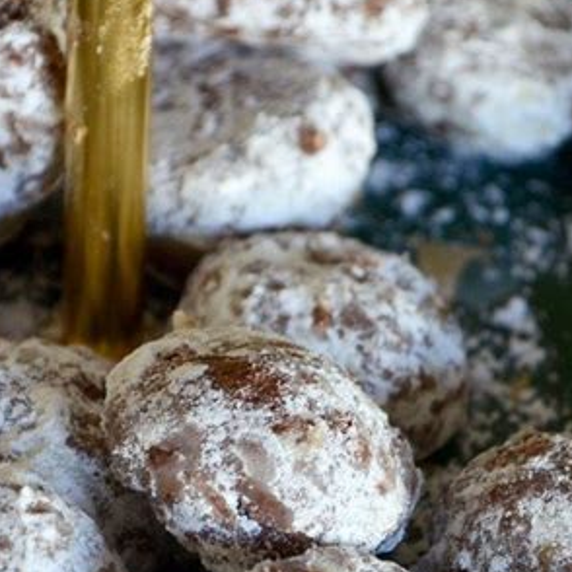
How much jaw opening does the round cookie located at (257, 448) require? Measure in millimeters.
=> About 34mm.
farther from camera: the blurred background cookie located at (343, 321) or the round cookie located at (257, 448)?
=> The blurred background cookie.
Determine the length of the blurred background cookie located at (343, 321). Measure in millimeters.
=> About 36mm.
